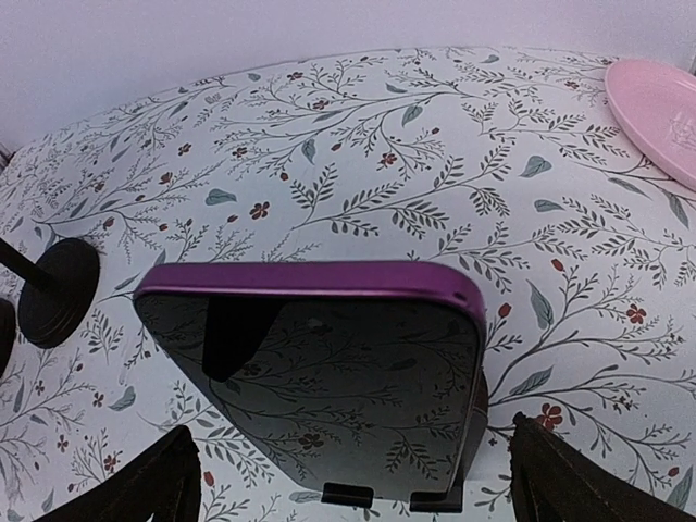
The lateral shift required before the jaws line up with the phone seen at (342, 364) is 0.3 centimeters left.
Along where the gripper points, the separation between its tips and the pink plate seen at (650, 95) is 25.1 centimeters.
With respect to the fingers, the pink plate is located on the right.
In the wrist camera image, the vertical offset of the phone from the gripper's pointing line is 4.1 centimeters up.
